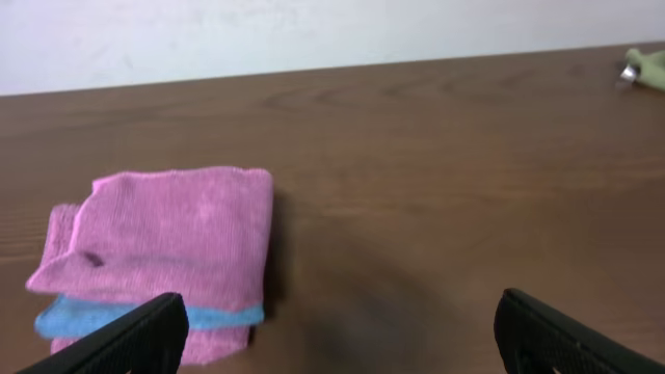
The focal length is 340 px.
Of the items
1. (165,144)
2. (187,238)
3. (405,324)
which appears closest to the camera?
(187,238)

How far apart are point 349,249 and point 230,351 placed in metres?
0.140

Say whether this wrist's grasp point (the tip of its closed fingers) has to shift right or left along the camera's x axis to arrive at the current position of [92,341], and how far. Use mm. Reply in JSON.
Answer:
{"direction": "left", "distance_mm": 47}

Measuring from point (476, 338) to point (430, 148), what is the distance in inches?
9.66

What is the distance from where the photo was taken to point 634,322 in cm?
28.1

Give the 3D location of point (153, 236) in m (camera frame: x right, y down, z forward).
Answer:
(-0.137, 0.037, 0.253)

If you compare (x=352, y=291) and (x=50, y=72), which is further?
(x=50, y=72)

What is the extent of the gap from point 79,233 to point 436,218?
12.62 inches

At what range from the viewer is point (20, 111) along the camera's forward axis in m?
0.541

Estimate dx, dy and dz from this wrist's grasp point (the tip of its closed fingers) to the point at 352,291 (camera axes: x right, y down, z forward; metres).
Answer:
(0.017, 0.061, 0.213)

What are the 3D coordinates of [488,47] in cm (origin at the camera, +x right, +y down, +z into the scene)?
(29.2, -26.8, 63.7)

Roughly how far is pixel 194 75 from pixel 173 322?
0.599 meters

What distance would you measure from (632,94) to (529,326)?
64.1cm

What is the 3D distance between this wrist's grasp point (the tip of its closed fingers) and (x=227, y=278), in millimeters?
153

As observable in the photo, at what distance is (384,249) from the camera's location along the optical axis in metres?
0.338

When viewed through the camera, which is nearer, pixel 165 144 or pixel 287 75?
pixel 165 144

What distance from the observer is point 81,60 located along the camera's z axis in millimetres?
562

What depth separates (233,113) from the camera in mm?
516

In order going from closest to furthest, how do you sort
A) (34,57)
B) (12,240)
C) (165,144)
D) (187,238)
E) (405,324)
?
(187,238), (405,324), (12,240), (165,144), (34,57)

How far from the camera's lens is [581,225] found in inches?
13.81

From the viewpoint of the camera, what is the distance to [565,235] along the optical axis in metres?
0.344

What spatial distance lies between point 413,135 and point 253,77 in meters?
0.308

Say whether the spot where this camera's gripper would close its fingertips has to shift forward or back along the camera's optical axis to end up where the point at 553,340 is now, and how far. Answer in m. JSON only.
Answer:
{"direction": "back", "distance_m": 0.028}

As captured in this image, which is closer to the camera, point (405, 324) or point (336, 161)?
point (405, 324)

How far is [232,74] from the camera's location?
606mm

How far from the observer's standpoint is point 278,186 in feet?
1.328

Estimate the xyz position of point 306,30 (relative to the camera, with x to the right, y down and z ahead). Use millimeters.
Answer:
(-50, -270, 577)
